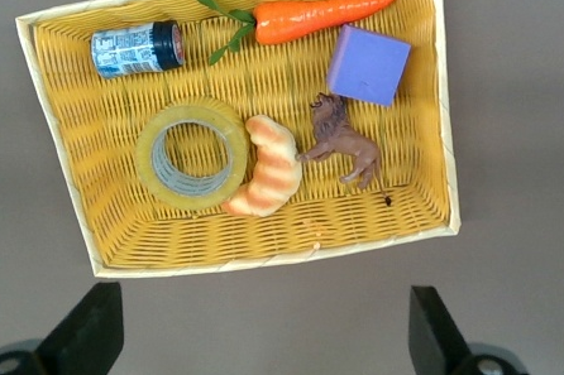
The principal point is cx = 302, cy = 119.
Query: Where does the croissant lie, in mm, relative to the point between the gripper's closed fingertips? Use camera axes x right, y down, z forward.
Result: (-14, -6, 344)
Query: position of the tape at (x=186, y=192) wrt camera, x right, y down, z forward, units mm?
Result: (-120, 76, 506)
